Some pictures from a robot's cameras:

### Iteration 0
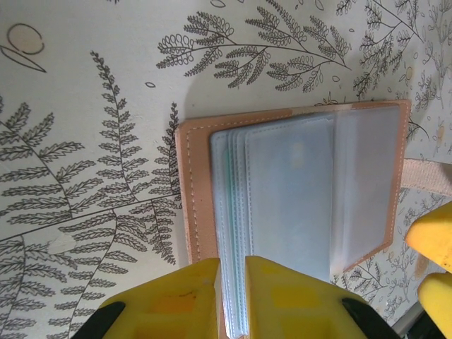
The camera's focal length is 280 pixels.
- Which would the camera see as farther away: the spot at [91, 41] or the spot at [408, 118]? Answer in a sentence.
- Of the spot at [91, 41] and the spot at [408, 118], the one sitting further away is the spot at [408, 118].

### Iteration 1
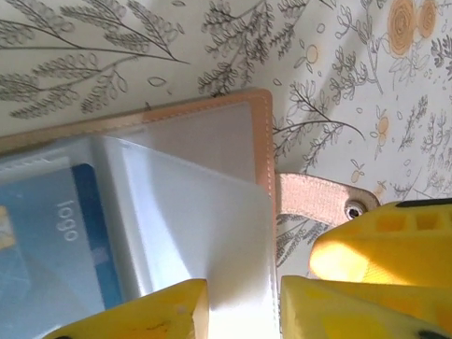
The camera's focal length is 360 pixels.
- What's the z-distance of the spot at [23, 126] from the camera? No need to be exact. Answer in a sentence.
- The distance between the lens and the spot at [23, 126] is 10 centimeters.
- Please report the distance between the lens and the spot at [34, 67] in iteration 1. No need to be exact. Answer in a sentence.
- The distance from the camera to the spot at [34, 67] in iteration 1 is 10 centimeters.
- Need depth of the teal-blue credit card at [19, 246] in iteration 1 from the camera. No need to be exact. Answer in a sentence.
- The camera sees the teal-blue credit card at [19, 246] in iteration 1 at a depth of 9 centimeters.
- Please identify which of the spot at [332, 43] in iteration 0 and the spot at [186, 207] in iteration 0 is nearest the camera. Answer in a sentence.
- For the spot at [332, 43] in iteration 0 versus the spot at [186, 207] in iteration 0, closer to the camera is the spot at [186, 207] in iteration 0.
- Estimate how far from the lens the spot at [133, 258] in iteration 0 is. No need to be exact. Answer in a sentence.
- Along the camera's viewing axis, the spot at [133, 258] in iteration 0 is 10 centimeters out.
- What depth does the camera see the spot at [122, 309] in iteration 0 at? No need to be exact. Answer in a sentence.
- In camera coordinates, the spot at [122, 309] in iteration 0 has a depth of 6 centimeters.
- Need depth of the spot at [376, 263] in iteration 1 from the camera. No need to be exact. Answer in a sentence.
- The distance from the camera to the spot at [376, 263] in iteration 1 is 12 centimeters.
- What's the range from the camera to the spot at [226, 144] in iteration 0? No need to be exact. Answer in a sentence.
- Relative to the camera, the spot at [226, 144] in iteration 0 sits at a depth of 10 centimeters.
